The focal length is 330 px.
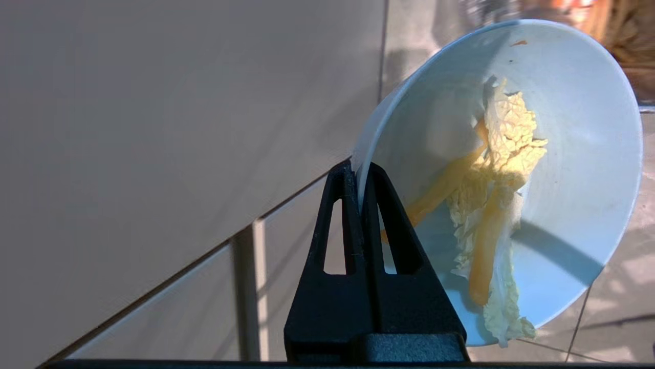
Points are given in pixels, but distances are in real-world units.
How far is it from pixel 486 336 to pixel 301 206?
0.185 metres

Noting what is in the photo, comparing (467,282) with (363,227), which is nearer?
(363,227)

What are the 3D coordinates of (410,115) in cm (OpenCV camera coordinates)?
(3.5, -3.1, 14.5)

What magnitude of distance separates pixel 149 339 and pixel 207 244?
0.050 meters

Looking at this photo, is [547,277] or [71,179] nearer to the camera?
[71,179]

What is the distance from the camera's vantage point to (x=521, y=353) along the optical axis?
2.085 ft

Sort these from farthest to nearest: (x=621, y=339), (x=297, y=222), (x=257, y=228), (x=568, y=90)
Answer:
1. (x=621, y=339)
2. (x=297, y=222)
3. (x=257, y=228)
4. (x=568, y=90)

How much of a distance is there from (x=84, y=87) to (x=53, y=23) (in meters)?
0.018

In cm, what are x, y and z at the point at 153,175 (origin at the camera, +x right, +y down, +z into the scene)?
(-7.1, -0.5, 13.5)

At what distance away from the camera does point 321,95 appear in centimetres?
29.3

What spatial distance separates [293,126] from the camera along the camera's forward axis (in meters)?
0.252

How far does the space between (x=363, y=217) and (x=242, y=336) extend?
0.170m

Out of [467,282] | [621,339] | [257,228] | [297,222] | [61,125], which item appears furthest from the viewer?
[621,339]

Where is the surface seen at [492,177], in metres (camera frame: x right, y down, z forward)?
(0.072, -0.005, 0.147)

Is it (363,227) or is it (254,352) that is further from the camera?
(254,352)

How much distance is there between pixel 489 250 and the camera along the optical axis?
146 mm

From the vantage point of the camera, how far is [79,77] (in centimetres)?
10.2

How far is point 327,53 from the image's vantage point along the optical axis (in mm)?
290

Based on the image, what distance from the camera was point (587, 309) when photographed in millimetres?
570

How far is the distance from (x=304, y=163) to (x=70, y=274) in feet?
0.628

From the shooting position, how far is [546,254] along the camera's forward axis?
5.94 inches

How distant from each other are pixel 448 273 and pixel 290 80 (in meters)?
0.162

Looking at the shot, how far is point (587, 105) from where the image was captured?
0.414ft
